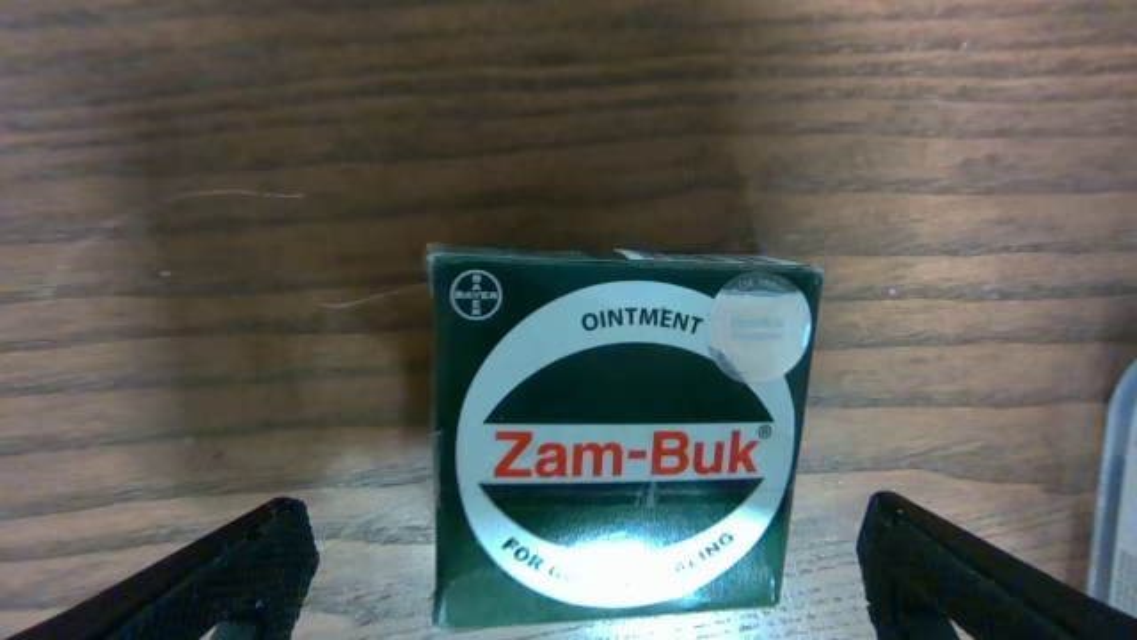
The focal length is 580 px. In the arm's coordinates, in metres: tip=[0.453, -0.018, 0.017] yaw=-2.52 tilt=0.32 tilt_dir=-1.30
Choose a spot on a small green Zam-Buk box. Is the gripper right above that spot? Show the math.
Small green Zam-Buk box: at (622, 367)
Where the gripper would land: (567, 525)
Gap right in the picture ≈ 0.008 m
Gap up in the picture ≈ 0.027 m
Picture right, in the arm's axes = (cos(yaw), sin(yaw)) = (cos(-2.52), sin(-2.52)) = (-0.813, -0.582)
Picture up, in the arm's axes = (-sin(yaw), cos(yaw)) = (0.582, -0.813)
Move = gap right × picture right + gap up × picture up = 0.008 × (-0.813, -0.582) + 0.027 × (0.582, -0.813) = (0.009, -0.027) m
Target = tip + move = (0.453, -0.018) + (0.009, -0.027) = (0.462, -0.045) m
Distance to move = √(0.009² + (-0.027)²) = 0.028 m
Lined up (within 0.02 m)? 0.028 ≥ 0.02, so no
